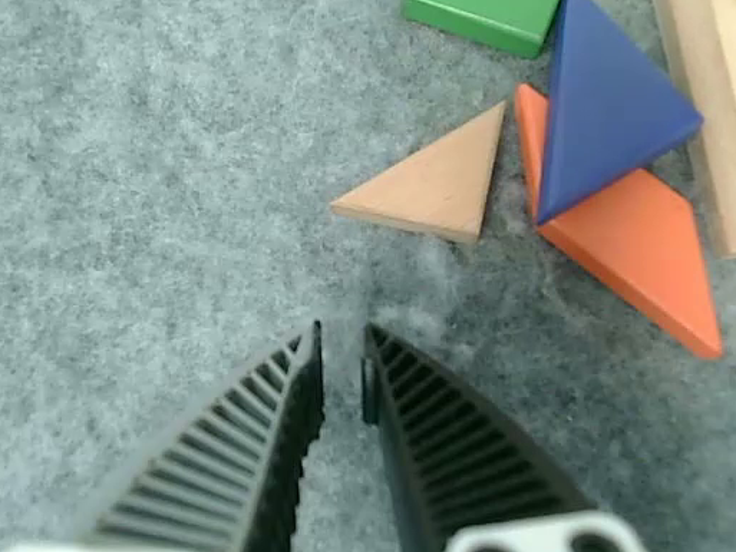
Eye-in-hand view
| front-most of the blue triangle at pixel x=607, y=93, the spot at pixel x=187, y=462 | the spot at pixel x=187, y=462 |
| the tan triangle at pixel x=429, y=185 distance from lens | 14.6 cm |
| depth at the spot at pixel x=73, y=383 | 15.7 cm |
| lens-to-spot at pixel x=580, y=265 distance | 15.0 cm |
